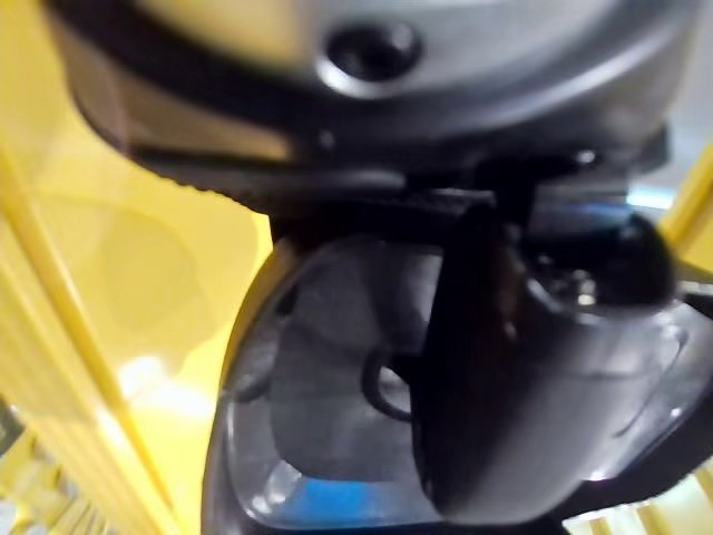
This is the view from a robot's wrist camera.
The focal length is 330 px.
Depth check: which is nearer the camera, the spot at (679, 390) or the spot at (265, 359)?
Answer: The spot at (265, 359).
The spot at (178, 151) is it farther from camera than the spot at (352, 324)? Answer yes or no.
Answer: No.
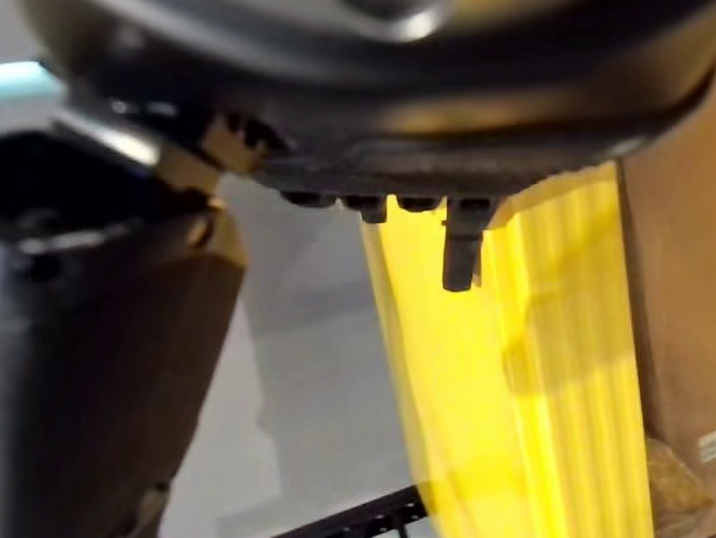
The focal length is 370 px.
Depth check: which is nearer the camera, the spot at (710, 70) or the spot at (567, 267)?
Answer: The spot at (710, 70).
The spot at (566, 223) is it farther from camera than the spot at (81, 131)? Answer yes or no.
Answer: Yes.
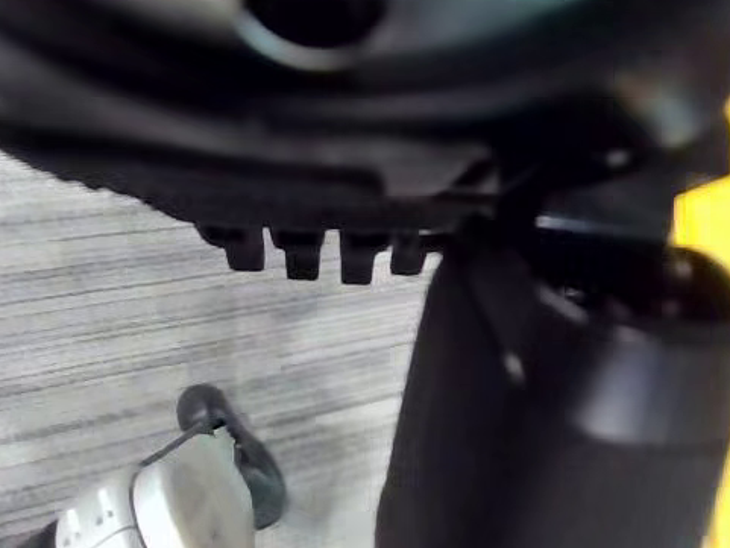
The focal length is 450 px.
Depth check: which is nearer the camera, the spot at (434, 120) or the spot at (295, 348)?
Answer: The spot at (434, 120).
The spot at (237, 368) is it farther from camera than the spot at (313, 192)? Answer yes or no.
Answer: Yes.
